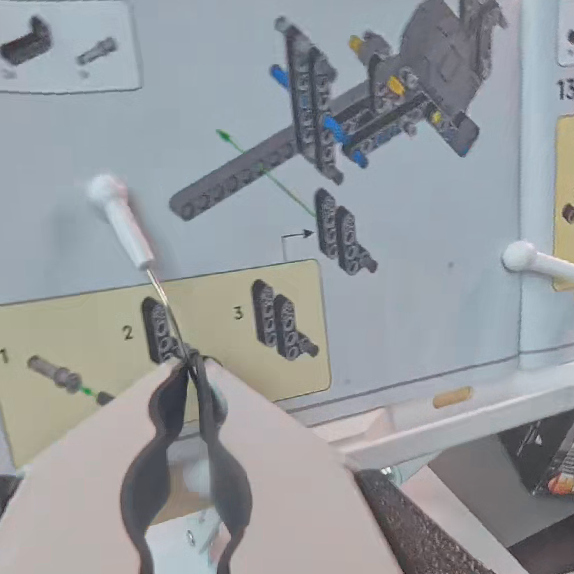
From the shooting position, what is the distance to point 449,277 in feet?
0.68

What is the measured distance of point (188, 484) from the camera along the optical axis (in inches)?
6.01

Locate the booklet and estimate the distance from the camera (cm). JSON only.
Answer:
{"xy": [262, 205], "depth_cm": 17.2}

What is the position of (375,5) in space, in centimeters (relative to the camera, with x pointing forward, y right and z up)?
(19.4, 2.2, 7.6)

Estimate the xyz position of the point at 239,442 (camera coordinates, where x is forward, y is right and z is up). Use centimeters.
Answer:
(9.9, -0.9, -2.9)

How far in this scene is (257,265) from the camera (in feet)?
0.56

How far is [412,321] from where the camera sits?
19.8 cm

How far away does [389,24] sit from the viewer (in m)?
0.20

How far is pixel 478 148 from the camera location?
0.21 m

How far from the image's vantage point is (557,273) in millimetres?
223

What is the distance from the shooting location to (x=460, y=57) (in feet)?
0.68
